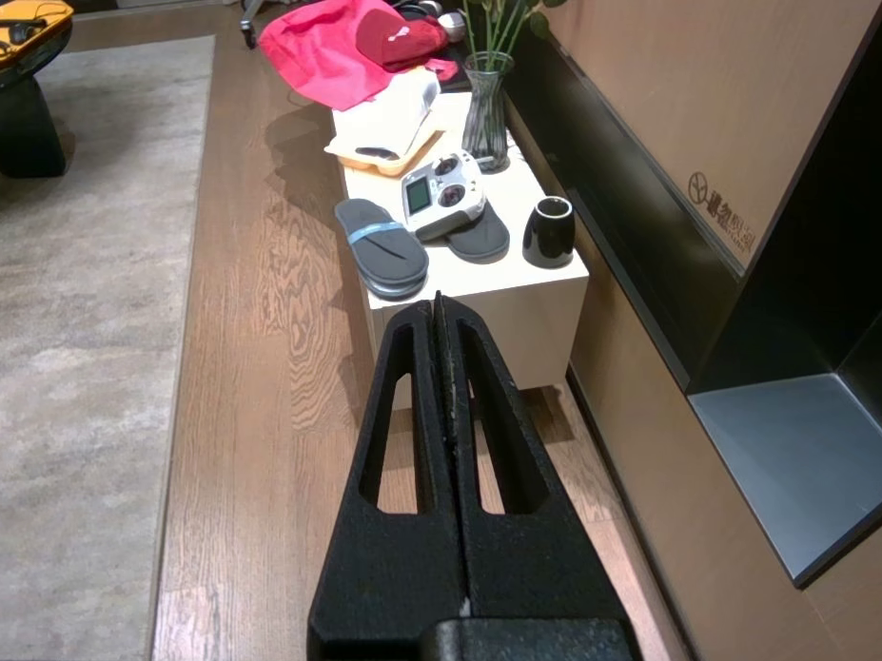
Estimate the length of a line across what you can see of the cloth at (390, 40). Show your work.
True span: about 22.4 cm
Opposite edges: (356, 34), (440, 49)
Span in the image = sqrt((440 - 356)^2 + (49 - 34)^2) = 85 px
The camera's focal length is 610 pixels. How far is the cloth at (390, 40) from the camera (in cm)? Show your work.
Depth = focal length * true span / span in the image = 610 * 22.4 / 85 = 160.8 cm
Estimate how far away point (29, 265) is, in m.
1.794
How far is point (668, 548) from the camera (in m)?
1.026
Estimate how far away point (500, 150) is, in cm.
126.4
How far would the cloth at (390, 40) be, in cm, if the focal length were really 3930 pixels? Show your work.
Depth = focal length * true span / span in the image = 3930 * 22.4 / 85 = 1035.7 cm
